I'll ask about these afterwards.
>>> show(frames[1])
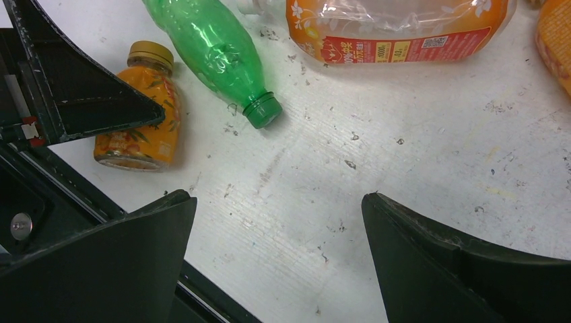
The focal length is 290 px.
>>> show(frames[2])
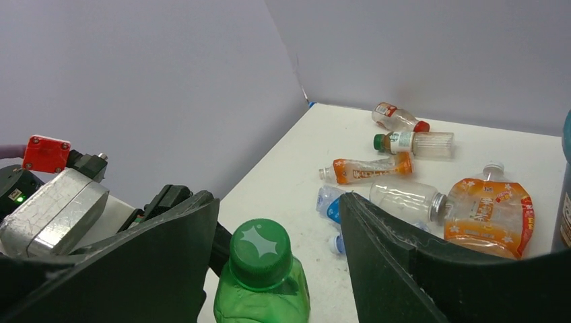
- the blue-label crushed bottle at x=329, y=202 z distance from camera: 625 mm.
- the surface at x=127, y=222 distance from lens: 198 mm.
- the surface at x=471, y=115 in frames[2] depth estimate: 667 mm.
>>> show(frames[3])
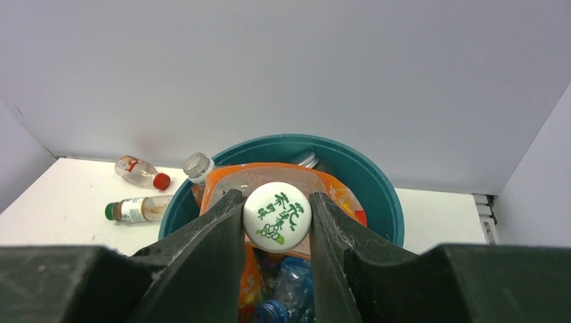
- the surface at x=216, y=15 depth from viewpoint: 472 mm.
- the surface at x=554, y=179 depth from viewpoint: 441 mm.
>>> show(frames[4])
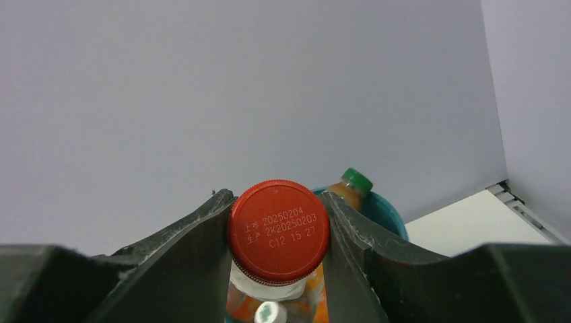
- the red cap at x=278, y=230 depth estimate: 106 mm.
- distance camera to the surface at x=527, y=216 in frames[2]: 438 mm.
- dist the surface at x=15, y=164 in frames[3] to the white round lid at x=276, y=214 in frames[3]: 994 mm.
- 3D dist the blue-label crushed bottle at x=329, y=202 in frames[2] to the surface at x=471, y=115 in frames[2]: 389 mm.
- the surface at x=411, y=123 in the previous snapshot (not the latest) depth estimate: 533 mm.
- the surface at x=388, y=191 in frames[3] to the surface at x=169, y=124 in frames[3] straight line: 543 mm.
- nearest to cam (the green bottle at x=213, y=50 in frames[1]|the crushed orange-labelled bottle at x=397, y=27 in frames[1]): The crushed orange-labelled bottle.
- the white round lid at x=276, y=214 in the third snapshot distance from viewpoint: 116 mm.
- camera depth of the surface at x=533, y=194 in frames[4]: 563 mm.
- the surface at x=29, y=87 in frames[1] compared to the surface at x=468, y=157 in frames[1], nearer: The surface at x=29, y=87 in frames[1].
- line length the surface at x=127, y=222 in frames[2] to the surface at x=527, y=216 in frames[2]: 536 mm.
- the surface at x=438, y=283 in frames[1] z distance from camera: 79 mm.
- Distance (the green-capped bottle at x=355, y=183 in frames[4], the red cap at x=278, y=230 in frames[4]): 273 mm.
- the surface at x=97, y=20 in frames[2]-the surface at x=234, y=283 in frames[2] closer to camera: The surface at x=234, y=283 in frames[2].
